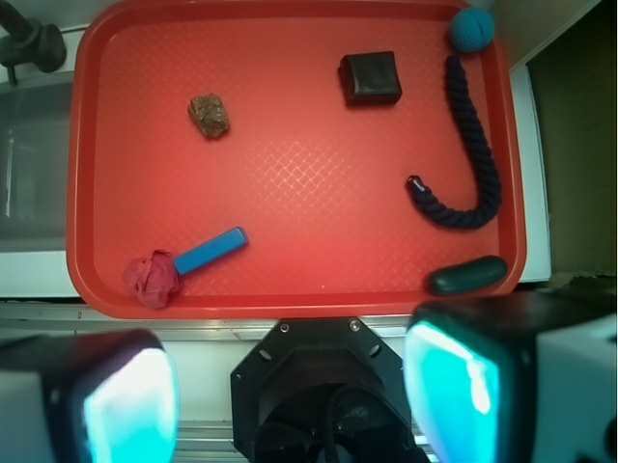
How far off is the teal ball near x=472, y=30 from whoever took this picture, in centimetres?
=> ~28.4 centimetres
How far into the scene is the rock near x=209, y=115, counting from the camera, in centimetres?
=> ~28.2 centimetres
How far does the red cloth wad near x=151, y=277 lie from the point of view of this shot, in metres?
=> ~0.261 metres
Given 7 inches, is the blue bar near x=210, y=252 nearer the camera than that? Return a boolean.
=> false
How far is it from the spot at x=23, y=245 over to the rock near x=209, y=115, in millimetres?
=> ~219 millimetres
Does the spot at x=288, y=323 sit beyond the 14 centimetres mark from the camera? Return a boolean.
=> true
